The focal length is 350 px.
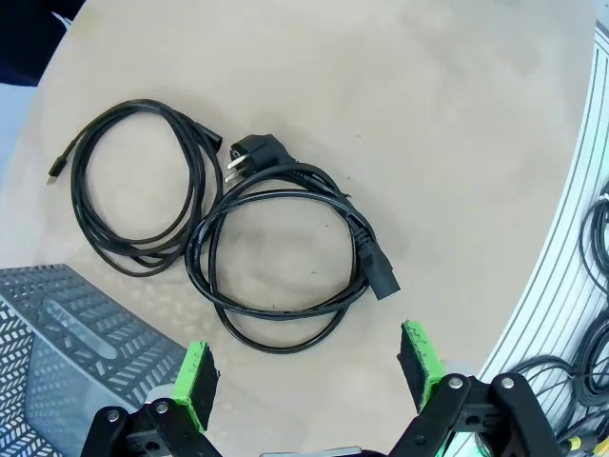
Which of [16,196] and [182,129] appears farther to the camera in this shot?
[16,196]

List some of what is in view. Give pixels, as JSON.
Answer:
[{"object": "grey mesh basket", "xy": [67, 342]}, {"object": "thinner cable", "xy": [133, 196]}, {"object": "power cable", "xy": [284, 258]}]

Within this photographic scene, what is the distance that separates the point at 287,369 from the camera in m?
0.311

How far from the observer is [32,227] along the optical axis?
307 mm

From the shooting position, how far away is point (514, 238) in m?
0.297

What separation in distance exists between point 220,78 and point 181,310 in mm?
222

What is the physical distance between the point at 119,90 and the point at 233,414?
1.150 feet

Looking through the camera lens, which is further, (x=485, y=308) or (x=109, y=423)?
(x=485, y=308)

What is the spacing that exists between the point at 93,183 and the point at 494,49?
1.424 ft

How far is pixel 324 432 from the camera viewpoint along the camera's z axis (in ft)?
1.036

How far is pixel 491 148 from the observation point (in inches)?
11.44

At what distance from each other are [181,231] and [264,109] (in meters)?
0.132

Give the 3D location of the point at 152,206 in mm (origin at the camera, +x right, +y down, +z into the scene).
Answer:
(-143, -26, 303)

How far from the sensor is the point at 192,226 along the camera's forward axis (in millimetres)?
281

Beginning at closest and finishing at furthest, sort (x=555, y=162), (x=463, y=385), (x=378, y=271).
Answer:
1. (x=463, y=385)
2. (x=378, y=271)
3. (x=555, y=162)

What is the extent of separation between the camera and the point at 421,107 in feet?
0.950

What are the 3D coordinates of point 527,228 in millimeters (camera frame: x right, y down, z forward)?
(224, -5, 296)

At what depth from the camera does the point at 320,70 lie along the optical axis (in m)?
0.289
